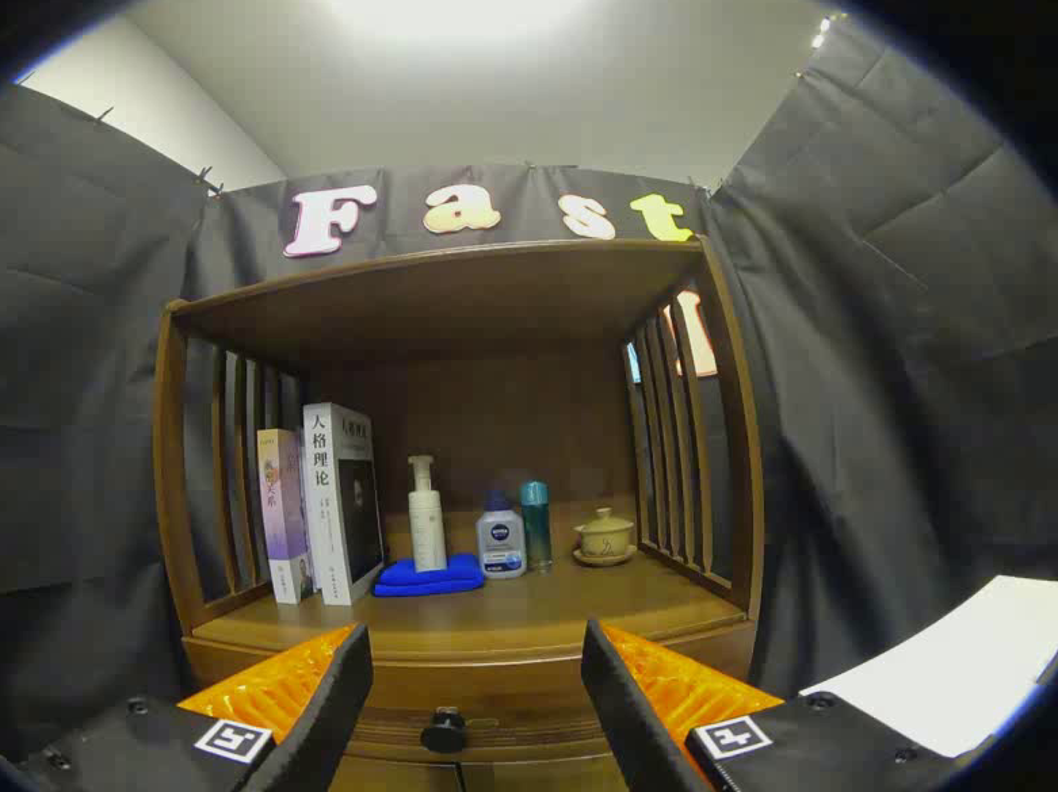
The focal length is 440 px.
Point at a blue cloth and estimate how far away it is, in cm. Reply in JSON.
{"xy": [403, 580], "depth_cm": 51.6}
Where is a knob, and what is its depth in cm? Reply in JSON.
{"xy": [446, 735], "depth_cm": 28.3}
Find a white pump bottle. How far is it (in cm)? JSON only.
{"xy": [421, 501], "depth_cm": 59.6}
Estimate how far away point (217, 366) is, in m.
0.48
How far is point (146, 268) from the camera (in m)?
0.88
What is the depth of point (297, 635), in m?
0.37
